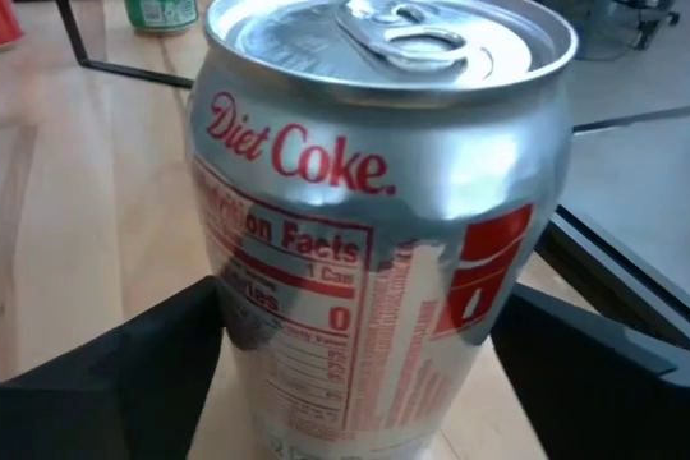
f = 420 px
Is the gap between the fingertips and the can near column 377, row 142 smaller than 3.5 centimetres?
no
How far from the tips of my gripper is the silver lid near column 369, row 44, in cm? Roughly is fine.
7 centimetres
